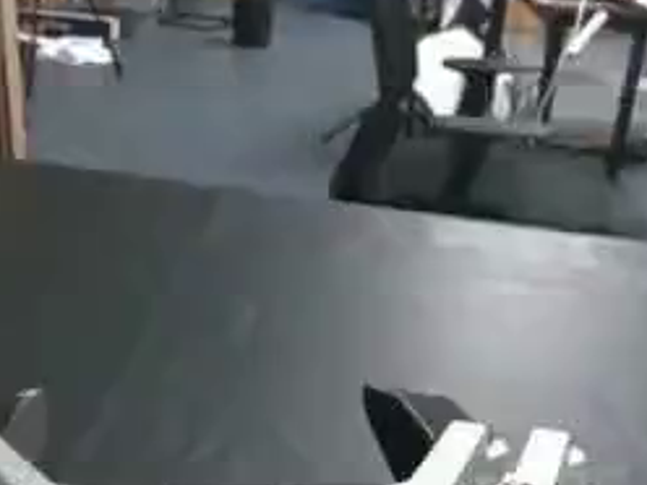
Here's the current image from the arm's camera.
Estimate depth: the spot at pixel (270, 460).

39.0 centimetres from the camera.

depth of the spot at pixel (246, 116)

It's 403.5 centimetres away.

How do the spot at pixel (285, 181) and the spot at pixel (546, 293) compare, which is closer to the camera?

Going with the spot at pixel (546, 293).

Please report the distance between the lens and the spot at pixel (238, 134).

It's about 375.4 centimetres away.

